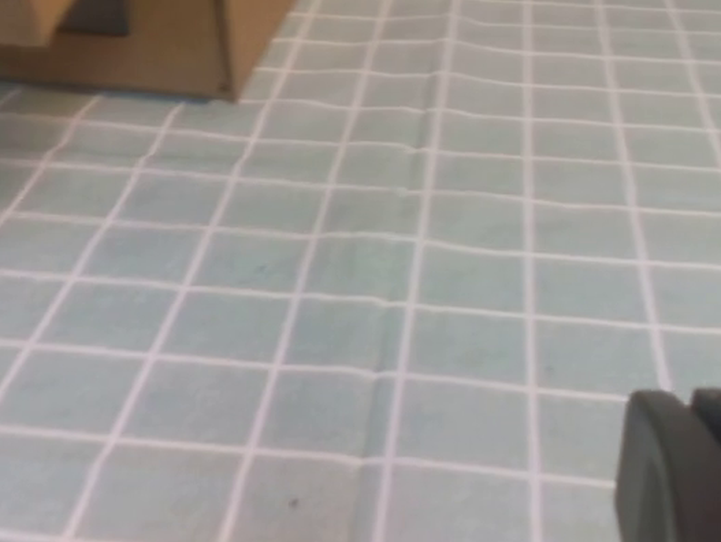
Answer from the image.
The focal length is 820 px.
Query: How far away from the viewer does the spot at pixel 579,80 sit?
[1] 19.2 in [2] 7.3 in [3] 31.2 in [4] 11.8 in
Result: [1]
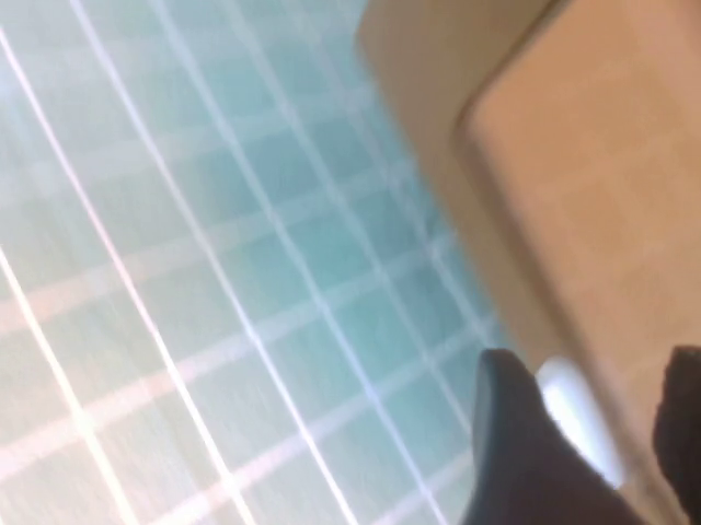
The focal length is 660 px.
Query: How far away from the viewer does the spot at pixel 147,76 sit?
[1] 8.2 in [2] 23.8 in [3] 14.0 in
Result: [3]
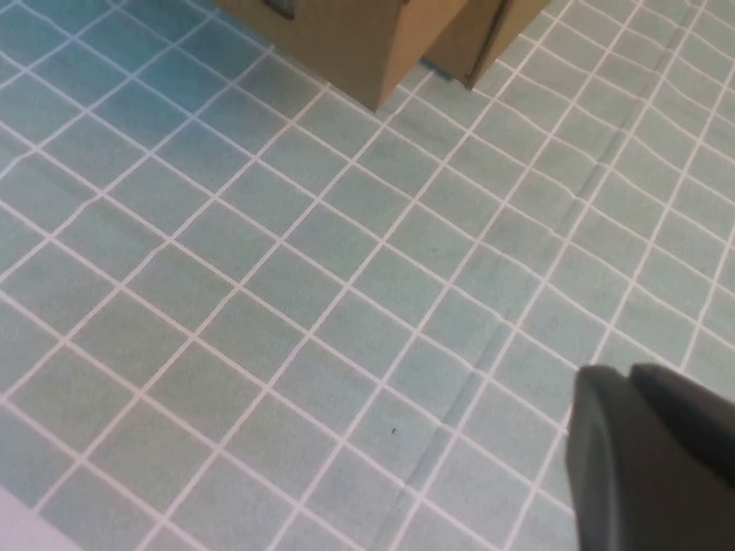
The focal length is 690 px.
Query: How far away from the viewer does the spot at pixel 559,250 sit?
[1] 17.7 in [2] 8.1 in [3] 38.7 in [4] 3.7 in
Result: [1]
